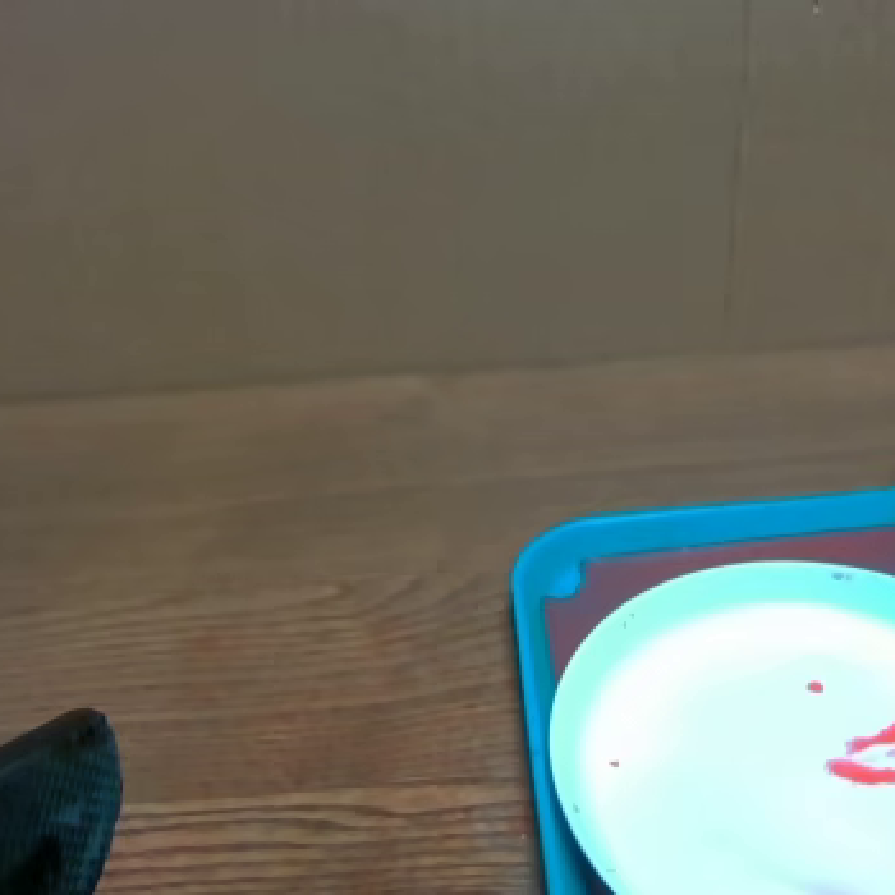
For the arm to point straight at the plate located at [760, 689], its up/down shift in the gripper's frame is 15 cm down.
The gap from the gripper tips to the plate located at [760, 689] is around 25 cm.
